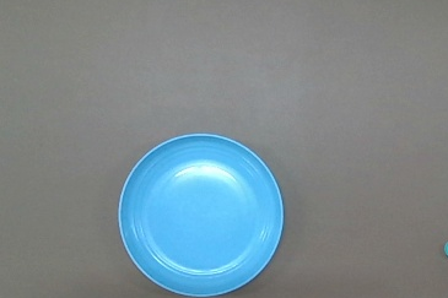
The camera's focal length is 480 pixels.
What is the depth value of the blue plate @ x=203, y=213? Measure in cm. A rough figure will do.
Approximately 59 centimetres.
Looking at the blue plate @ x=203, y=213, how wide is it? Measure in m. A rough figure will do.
Best guess: 0.20 metres.
